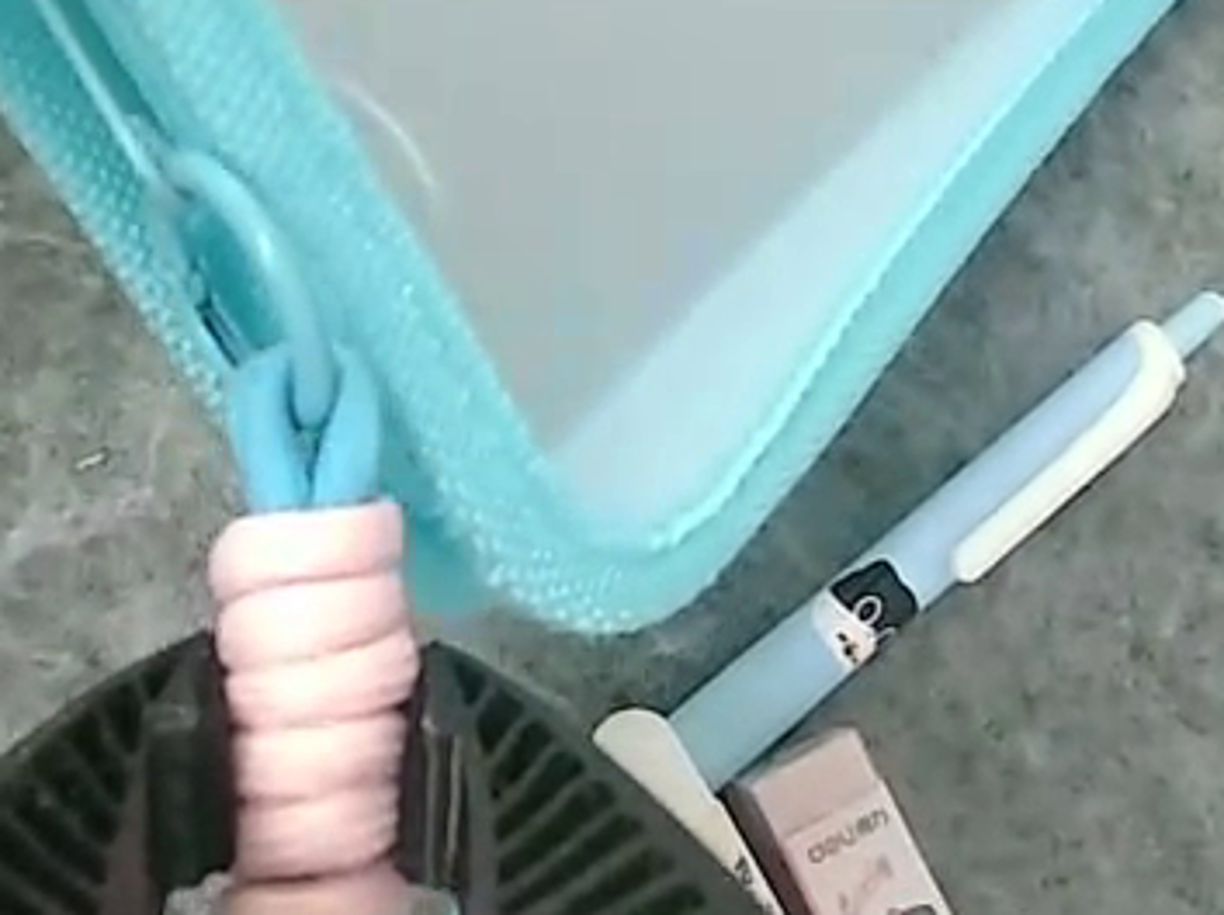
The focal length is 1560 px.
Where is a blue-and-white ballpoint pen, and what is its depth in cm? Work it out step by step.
Position in the image: (1125, 393)
Endpoints: (930, 499), (991, 570)
Size in pixels = sqrt((991 - 930)^2 + (570 - 499)^2) = 94 px
Actual size ≈ 1.2 cm
Distance from the camera = focal length * actual size / size in pixels = 1560 * 1.2 / 94 = 19.9 cm
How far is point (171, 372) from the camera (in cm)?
20.0
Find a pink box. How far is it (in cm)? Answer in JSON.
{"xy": [847, 861], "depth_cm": 19.3}
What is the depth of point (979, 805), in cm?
21.2
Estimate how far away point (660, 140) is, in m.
0.161
